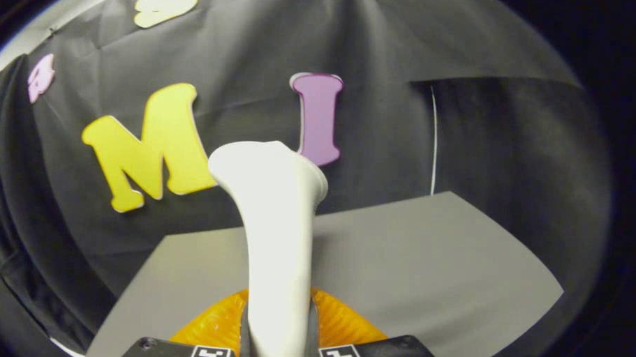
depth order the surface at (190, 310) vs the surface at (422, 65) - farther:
The surface at (422, 65)
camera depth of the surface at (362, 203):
26.4 inches
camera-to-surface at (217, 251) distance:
10.8 inches
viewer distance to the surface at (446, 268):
7.4 inches
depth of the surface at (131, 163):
16.7 inches
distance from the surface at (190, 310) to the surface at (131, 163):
18.9 inches
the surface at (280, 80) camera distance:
19.7 inches
